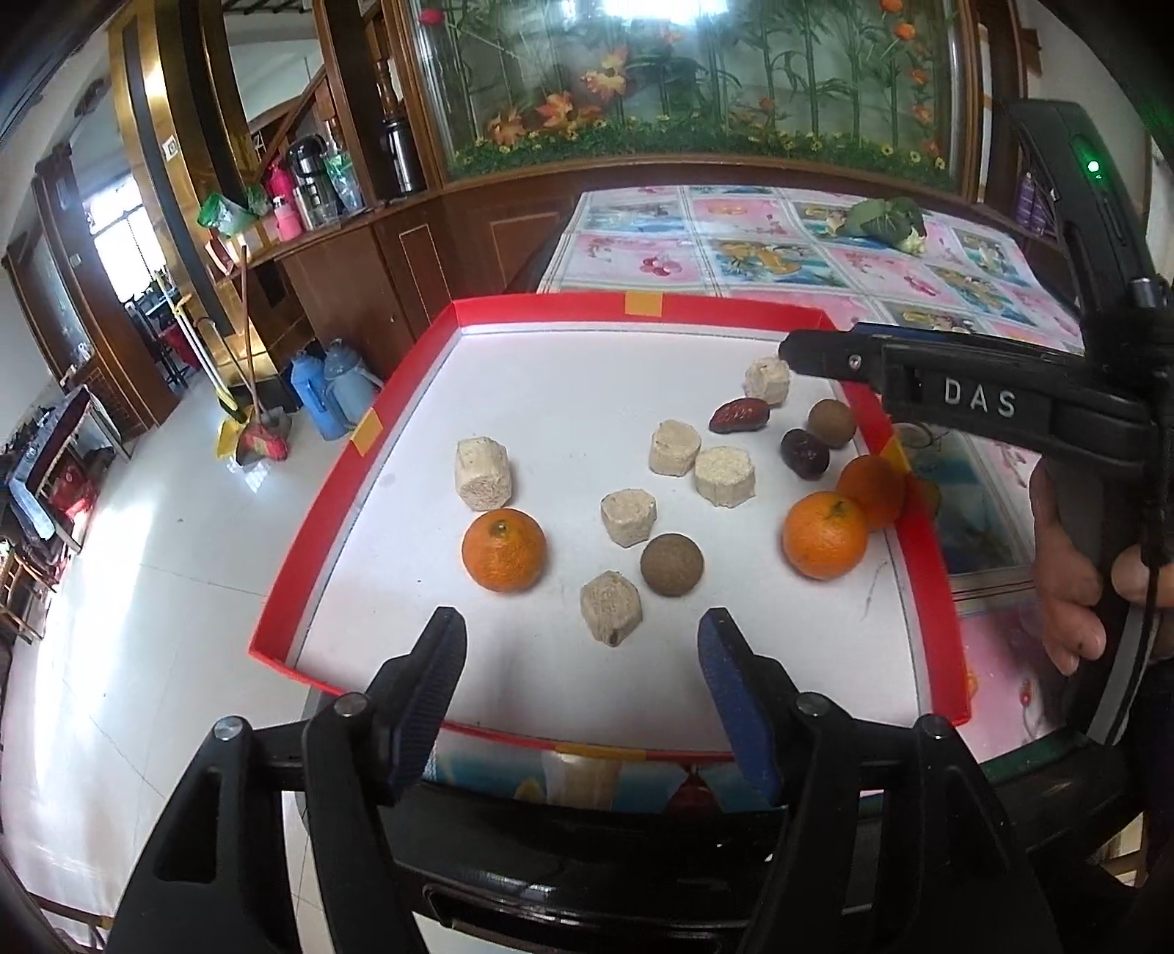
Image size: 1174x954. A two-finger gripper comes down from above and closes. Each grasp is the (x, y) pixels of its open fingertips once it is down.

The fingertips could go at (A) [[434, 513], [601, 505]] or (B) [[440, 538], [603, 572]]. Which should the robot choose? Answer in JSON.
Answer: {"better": "B", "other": "misses"}

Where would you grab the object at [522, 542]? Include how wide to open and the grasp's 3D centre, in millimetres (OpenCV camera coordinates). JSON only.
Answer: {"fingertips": [[448, 591], [574, 540]], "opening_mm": 53, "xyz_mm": [-27, 26, 171]}

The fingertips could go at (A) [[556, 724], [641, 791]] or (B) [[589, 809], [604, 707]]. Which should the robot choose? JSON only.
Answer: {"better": "B", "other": "finger_hits_object"}

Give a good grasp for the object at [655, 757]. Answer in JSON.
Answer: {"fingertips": [[588, 798], [597, 718]]}

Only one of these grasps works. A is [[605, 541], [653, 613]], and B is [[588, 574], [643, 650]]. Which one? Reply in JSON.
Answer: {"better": "B", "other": "slips"}

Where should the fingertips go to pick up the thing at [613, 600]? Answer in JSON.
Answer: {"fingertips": [[581, 568], [647, 660]]}

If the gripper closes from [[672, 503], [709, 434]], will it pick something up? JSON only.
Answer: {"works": true}

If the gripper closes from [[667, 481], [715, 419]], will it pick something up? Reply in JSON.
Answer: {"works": false, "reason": "blocked"}

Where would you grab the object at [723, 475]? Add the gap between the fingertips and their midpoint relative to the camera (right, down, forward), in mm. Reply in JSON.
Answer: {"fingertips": [[674, 504], [724, 444]], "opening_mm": 45, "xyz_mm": [53, -11, 197]}

